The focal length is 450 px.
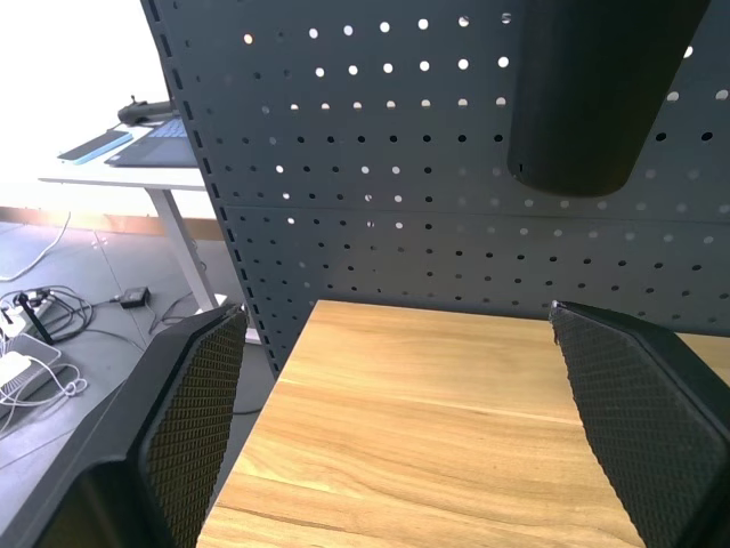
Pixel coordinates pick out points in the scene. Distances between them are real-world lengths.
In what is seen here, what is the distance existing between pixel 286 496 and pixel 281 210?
0.23m

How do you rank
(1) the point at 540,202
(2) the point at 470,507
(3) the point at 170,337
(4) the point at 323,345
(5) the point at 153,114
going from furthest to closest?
(5) the point at 153,114
(4) the point at 323,345
(1) the point at 540,202
(2) the point at 470,507
(3) the point at 170,337

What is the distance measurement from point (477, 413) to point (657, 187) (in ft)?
0.64

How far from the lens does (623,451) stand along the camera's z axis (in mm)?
78

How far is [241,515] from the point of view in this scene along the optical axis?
0.28m

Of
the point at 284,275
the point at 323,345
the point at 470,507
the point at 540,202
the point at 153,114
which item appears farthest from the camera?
the point at 153,114

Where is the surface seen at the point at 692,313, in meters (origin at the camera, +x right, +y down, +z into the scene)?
(0.255, 0.029, 0.346)

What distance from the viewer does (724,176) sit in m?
0.28

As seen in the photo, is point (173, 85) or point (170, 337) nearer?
point (170, 337)

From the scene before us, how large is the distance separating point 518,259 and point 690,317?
0.465ft

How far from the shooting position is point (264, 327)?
0.54 m

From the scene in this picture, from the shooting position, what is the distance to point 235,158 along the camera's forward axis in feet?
1.26

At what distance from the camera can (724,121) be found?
25.5 centimetres

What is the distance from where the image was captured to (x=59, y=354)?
1414mm

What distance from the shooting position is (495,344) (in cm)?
36.6

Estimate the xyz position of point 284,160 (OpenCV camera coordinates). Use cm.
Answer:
(-6.6, -9.5, 36.8)

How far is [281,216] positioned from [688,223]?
316 millimetres

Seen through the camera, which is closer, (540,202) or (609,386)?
(609,386)

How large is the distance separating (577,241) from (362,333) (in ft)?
0.62

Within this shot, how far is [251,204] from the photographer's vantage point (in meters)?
0.41

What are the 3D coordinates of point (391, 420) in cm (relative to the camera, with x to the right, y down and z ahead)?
(1.9, 10.5, 32.6)

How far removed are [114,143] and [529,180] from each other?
3.327 feet

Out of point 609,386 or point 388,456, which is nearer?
point 609,386
